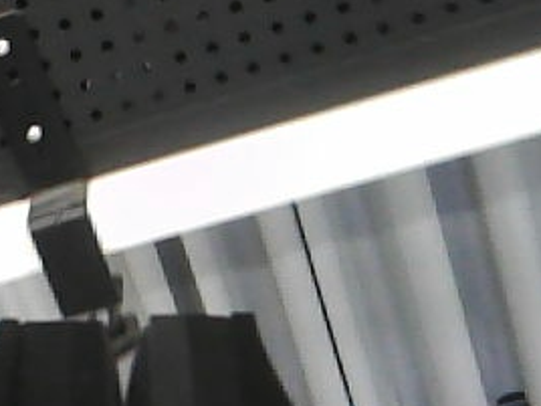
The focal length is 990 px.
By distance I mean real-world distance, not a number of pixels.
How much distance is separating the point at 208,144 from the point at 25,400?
0.400m

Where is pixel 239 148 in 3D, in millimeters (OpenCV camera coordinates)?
(-15, -26, 488)

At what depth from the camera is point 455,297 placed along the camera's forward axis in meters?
1.351

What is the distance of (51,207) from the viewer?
475 mm

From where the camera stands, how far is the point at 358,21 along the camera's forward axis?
47.9cm

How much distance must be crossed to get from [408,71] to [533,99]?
0.057 meters

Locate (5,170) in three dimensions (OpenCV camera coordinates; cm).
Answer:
(-13.2, -1.6, 48.8)

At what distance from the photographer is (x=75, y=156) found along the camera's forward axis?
0.486 metres

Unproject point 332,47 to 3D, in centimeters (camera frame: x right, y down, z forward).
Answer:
(2.9, -7.4, 48.3)

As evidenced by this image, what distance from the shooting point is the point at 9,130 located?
0.476 meters

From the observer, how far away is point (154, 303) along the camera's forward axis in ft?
4.154

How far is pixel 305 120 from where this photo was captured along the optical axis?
49.9 centimetres

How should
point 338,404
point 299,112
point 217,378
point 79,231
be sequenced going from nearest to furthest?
point 217,378, point 79,231, point 299,112, point 338,404

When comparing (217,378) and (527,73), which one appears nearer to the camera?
(217,378)

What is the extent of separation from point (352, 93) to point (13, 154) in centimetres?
17.0

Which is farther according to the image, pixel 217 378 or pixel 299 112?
pixel 299 112

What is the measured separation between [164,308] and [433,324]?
1.162ft

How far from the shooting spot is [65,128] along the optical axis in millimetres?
480

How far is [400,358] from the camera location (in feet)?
4.665

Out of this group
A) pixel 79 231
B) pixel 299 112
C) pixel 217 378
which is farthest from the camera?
pixel 299 112

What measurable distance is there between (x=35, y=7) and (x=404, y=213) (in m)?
0.881
